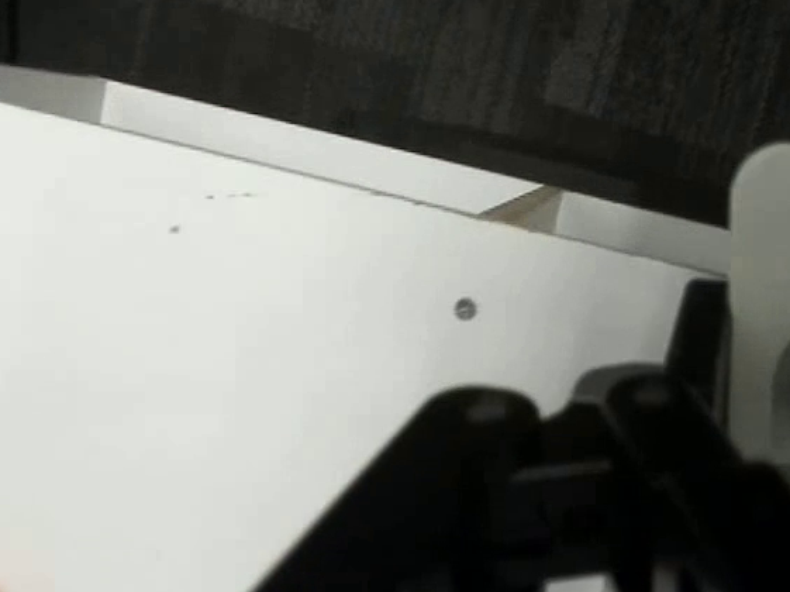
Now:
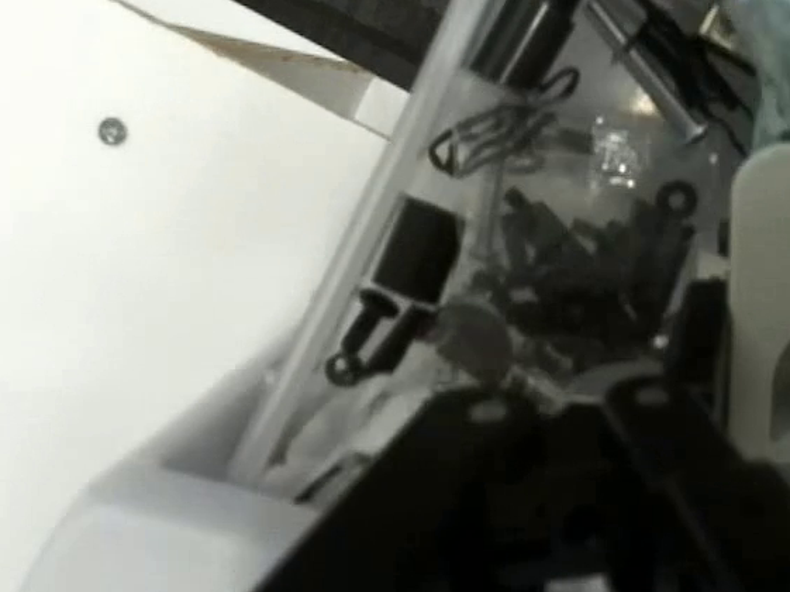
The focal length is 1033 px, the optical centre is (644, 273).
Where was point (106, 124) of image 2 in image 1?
[459, 304]
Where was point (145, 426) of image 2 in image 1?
hidden
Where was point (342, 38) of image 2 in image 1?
[485, 154]
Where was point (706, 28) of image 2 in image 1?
out of view
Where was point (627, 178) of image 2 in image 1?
out of view
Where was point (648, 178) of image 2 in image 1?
out of view
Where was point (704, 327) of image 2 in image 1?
on the gripper
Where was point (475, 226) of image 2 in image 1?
out of view
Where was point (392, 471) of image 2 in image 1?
on the gripper
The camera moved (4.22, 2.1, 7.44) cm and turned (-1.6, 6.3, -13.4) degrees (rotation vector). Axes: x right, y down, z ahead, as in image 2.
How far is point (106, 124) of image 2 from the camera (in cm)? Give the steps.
Match in image 1: (459, 304)
Lens distortion: small
Corrected for the turn = (459, 304) rotated by (1.6, -6.3, 13.4) degrees = (341, 217)
Disparity in x = 341 - 106 = 235 px
Pixels from centre = 341 - 644 = -303 px
Depth = (focal length * move right - pixels from centre * move ahead) / disparity = (1033 * 4.22 - (-303) * 7.44) / 235 = (4359.26 - (-2254.32)) / 235 = 6613.58 / 235 = 28.1 cm
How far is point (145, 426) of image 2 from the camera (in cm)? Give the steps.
Match in image 1: hidden, so can't triangulate
Estimated depth ≈ 30.0 cm
